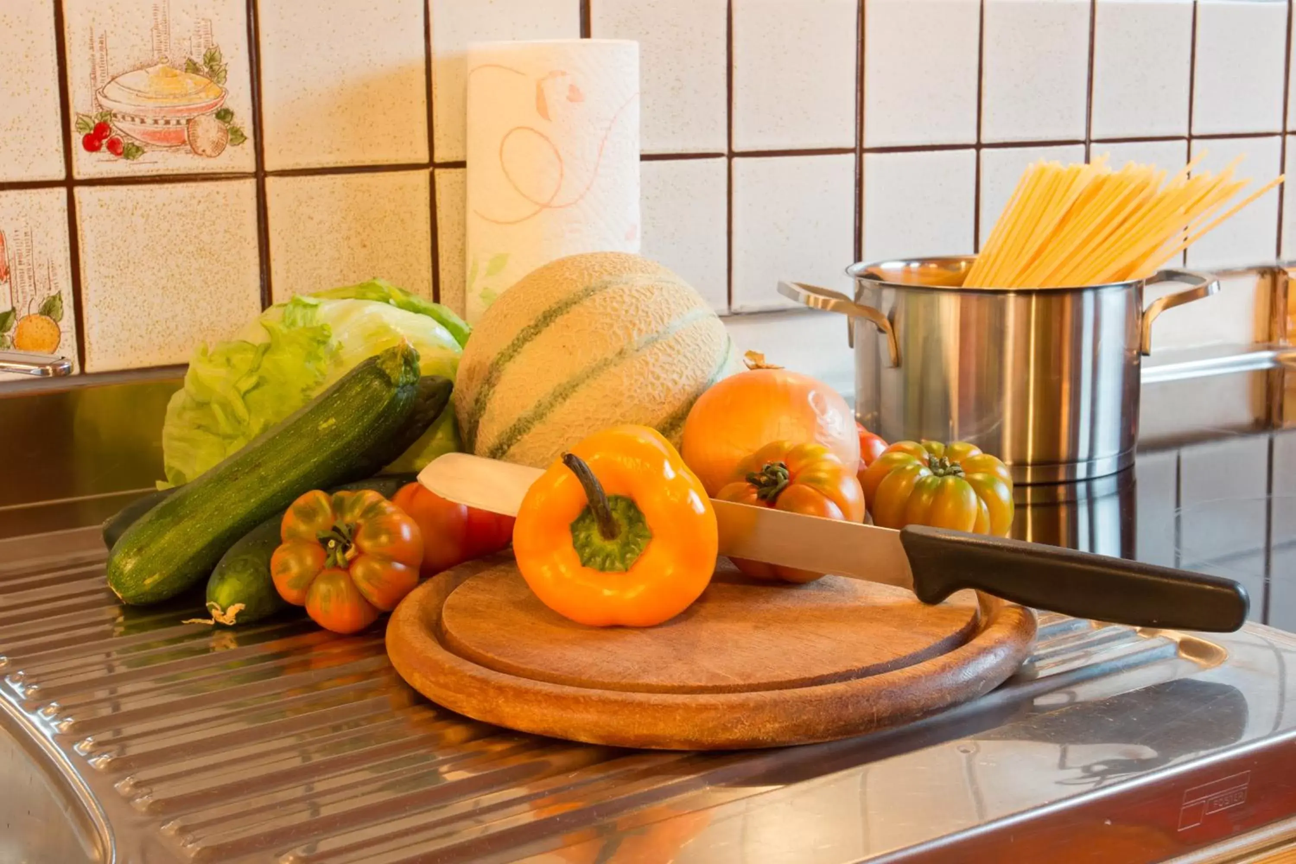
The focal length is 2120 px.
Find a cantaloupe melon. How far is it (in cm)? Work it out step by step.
Pixel: (587, 357)
Edges: (455, 403), (714, 312)
Size in pixels = √((714 - 455)² + (403 - 312)²) = 275 px
Real size ≈ 13.9 cm
Depth = focal length · real size / size in pixels = 2120 · 13.9 / 275 = 107.2 cm
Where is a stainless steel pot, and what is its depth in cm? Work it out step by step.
Pixel: (1001, 360)
Edges: (779, 290), (1137, 384)
Size in pixels = √((1137 - 779)² + (384 - 290)²) = 370 px
Real size ≈ 20.9 cm
Depth = focal length · real size / size in pixels = 2120 · 20.9 / 370 = 119.8 cm
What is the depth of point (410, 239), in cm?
124.6
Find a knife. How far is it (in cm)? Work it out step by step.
Pixel: (918, 557)
Edges: (419, 473), (1242, 609)
Size in pixels = √((1242 - 419)² + (609 - 473)²) = 834 px
Real size ≈ 36.2 cm
Depth = focal length · real size / size in pixels = 2120 · 36.2 / 834 = 92.0 cm
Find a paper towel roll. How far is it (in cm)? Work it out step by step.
Pixel: (548, 156)
Edges: (476, 319), (577, 39)
Size in pixels = √((577 - 476)² + (319 - 39)²) = 298 px
Real size ≈ 16.8 cm
Depth = focal length · real size / size in pixels = 2120 · 16.8 / 298 = 119.5 cm
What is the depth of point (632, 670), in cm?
88.4
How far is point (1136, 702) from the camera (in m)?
0.891
